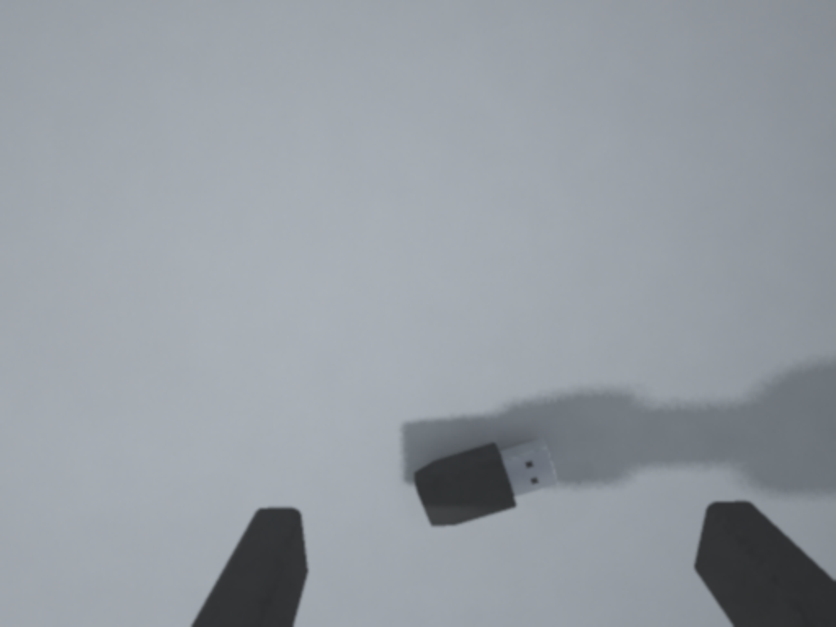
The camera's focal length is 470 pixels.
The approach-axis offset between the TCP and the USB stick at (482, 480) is 0.8 in.
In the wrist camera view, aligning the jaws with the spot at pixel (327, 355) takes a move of 1.6 in to the left and 1.2 in up.
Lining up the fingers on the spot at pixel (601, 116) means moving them 0.9 in to the right and 3.3 in up.
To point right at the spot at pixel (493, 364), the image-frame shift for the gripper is up.
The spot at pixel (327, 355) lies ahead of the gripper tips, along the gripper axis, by 1.1 in.
